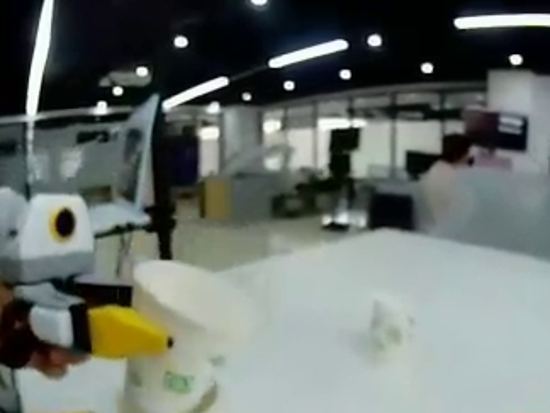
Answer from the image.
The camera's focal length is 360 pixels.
Which of the spot at pixel x=355, y=116 and the spot at pixel x=60, y=412 is at the greater distance from the camera?
=> The spot at pixel x=355, y=116.
Looking at this photo, what's the depth of the spot at pixel x=46, y=366? Give it in millimeters.
=> Around 234mm.
Depth of the spot at pixel x=2, y=136 from the viewer? Give it in millimeters.
=> Around 5070mm.
